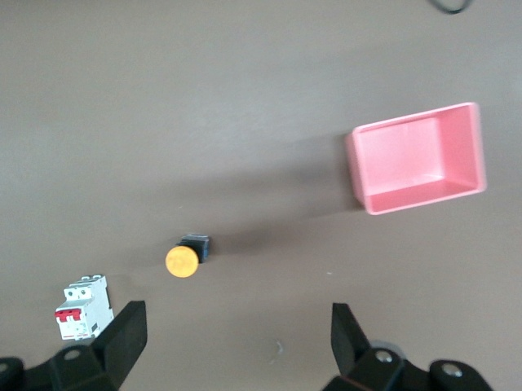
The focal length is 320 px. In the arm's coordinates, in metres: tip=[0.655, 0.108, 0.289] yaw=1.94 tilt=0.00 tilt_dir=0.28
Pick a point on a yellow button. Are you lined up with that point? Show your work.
Yellow button: pixel (182, 261)
Where the gripper would land: (253, 214)
Offset right in the image ≈ -0.085 m
Offset up in the image ≈ -0.041 m
Image right, in the arm's axes = (cos(yaw), sin(yaw)) = (cos(1.94), sin(1.94)) = (-0.361, 0.933)
Image up, in the arm's axes = (-sin(yaw), cos(yaw)) = (-0.933, -0.361)
Move = offset right × image right + offset up × image up = -0.085 × (-0.361, 0.933) + (-0.041) × (-0.933, -0.361) = (0.069, -0.065) m
New position = tip + move = (0.655, 0.108) + (0.069, -0.065) = (0.724, 0.043) m
Length of the move = √(0.069² + (-0.065)²) = 0.095 m
Lined up (within 0.02 m)? 0.095 ≥ 0.02, so no
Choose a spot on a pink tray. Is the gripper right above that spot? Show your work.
Pink tray: pixel (419, 159)
Where the gripper would land: (253, 214)
Offset right in the image ≈ 0.235 m
Offset up in the image ≈ 0.075 m
Image right, in the arm's axes = (cos(yaw), sin(yaw)) = (cos(1.94), sin(1.94)) = (-0.361, 0.933)
Image up, in the arm's axes = (-sin(yaw), cos(yaw)) = (-0.933, -0.361)
Move = offset right × image right + offset up × image up = 0.235 × (-0.361, 0.933) + 0.075 × (-0.933, -0.361) = (-0.155, 0.192) m
New position = tip + move = (0.655, 0.108) + (-0.155, 0.192) = (0.500, 0.300) m
Length of the move = √((-0.155)² + 0.192²) = 0.247 m
Lined up (within 0.02 m)? 0.247 ≥ 0.02, so no
